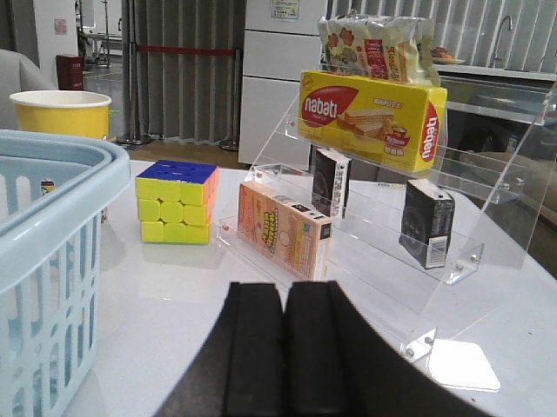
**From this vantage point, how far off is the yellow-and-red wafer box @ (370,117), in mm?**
Approximately 503 mm.

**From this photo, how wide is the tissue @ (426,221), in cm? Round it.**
Approximately 5 cm.

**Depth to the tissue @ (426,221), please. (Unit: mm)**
Approximately 401 mm.

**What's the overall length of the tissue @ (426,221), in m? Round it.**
Approximately 0.08 m.

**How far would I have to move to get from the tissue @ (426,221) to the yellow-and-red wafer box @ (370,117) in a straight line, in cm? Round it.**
Approximately 16 cm.

